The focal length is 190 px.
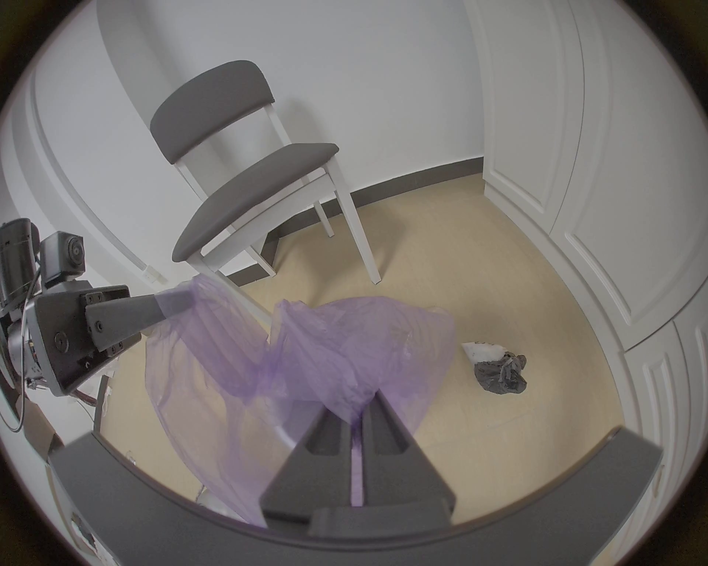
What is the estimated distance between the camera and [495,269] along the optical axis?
1.705ft

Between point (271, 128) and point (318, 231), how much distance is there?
51.9 centimetres

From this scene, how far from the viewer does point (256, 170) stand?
0.410 meters

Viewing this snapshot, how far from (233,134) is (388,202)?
2.553 feet

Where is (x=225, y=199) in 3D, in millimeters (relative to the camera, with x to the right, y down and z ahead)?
(-275, -181, 342)

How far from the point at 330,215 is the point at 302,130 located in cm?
43.1

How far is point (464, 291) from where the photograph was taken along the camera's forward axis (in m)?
0.519

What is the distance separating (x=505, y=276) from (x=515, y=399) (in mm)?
353

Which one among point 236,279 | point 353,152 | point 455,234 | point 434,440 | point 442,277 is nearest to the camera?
point 434,440

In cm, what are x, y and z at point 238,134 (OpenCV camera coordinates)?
(-48.5, -62.6, 59.5)

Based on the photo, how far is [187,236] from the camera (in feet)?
0.991

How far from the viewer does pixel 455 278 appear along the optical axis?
21.75 inches

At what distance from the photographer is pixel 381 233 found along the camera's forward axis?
780mm

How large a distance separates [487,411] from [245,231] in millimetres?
648

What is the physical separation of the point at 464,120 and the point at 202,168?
1123mm

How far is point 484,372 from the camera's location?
297 millimetres

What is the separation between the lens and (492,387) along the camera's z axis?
0.899 feet

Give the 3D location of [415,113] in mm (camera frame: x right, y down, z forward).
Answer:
(260, -720, 618)

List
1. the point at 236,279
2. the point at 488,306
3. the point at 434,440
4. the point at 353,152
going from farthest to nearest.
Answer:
the point at 236,279 → the point at 353,152 → the point at 488,306 → the point at 434,440

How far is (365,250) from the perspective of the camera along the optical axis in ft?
1.727

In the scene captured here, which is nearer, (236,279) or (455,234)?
(455,234)

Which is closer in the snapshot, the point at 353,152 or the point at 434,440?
the point at 434,440

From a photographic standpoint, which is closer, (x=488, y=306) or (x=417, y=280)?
(x=488, y=306)
